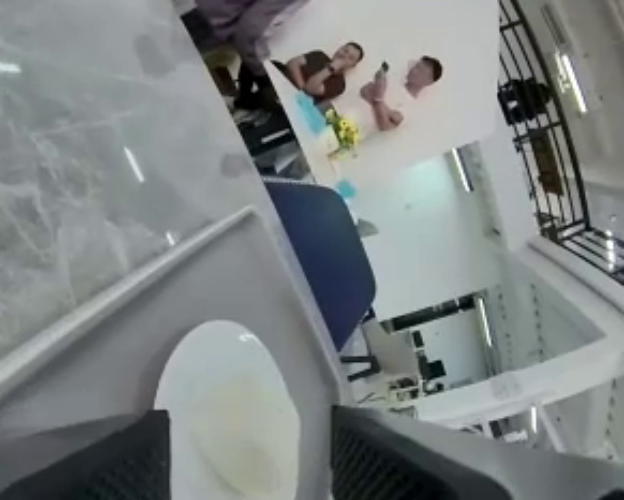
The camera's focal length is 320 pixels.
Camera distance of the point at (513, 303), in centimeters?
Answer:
Roughly 478.6 cm from the viewpoint.
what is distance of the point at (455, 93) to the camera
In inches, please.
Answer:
Looks like 101.5 in.
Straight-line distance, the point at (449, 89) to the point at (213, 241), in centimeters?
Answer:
Roughly 294.8 cm in a straight line.
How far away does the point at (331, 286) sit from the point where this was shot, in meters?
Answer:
That's 0.672 m.
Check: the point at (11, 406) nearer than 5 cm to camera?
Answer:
No.
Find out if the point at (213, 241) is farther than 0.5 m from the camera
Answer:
No.
